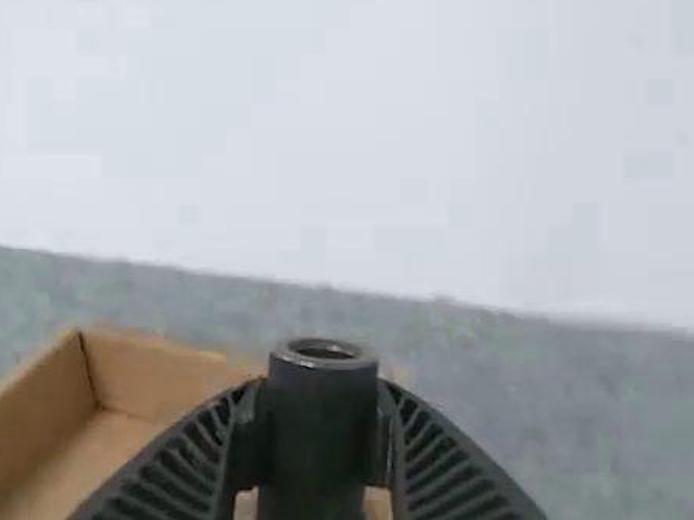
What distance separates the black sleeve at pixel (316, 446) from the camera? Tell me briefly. Looks like 11.6 cm.
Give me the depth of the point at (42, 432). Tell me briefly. About 27.7 cm.
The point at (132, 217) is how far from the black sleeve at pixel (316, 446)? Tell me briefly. Around 31.6 cm, point to point.
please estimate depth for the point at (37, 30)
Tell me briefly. Maybe 36.0 cm.
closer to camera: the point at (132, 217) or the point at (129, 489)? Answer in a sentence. I'd say the point at (129, 489).
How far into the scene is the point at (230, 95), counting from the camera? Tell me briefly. Close to 35.6 cm.
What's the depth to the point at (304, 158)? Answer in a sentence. It's roughly 36.5 cm from the lens.
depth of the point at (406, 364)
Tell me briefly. Looks like 33.9 cm.
